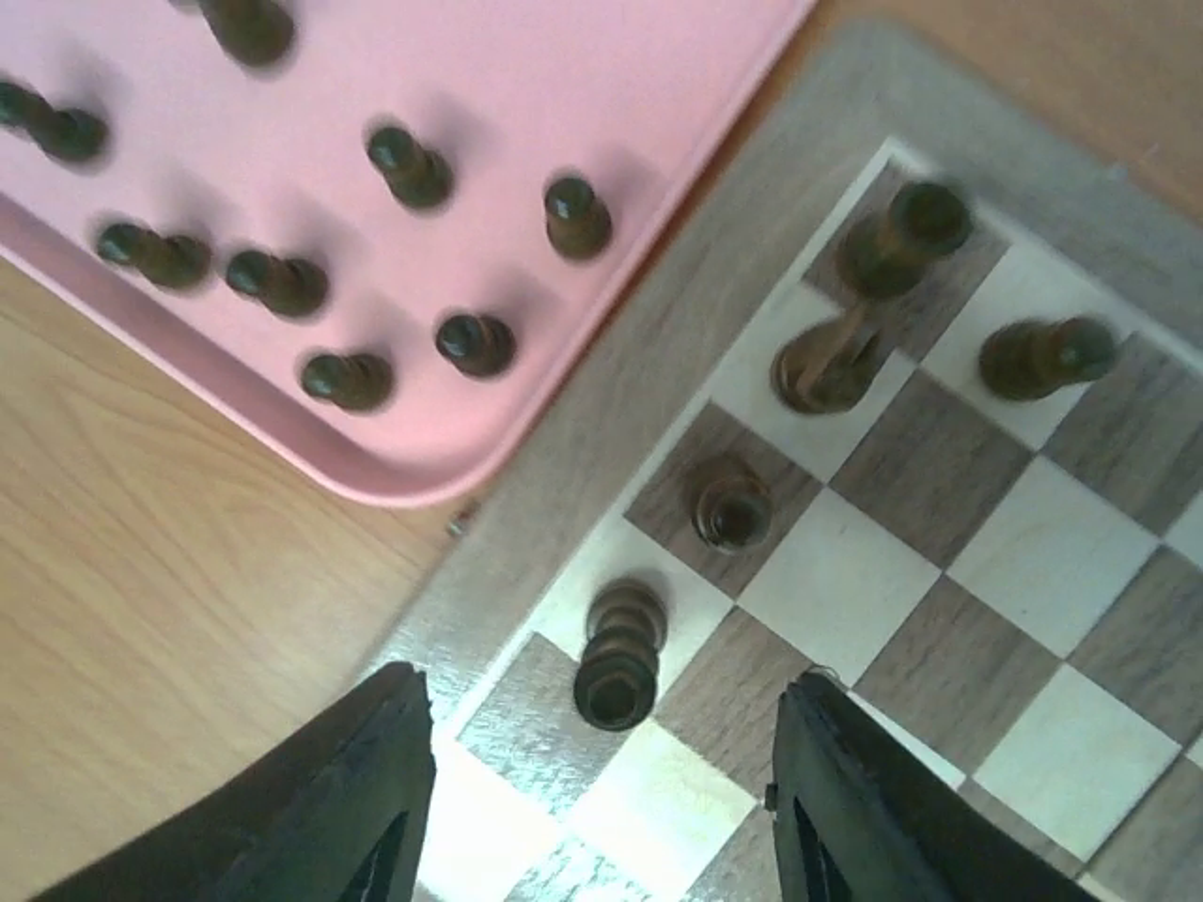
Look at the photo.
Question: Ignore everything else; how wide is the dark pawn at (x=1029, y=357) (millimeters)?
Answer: roughly 13 millimeters

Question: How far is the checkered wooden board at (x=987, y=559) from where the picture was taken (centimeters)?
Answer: 14.9 centimeters, roughly.

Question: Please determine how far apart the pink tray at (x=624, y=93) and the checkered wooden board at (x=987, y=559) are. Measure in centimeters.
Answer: That's roughly 13.2 centimeters.

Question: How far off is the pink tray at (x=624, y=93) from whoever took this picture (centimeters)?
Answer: Close to 17.5 centimeters.

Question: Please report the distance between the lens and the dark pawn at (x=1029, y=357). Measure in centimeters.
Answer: I'd say 13.2 centimeters.

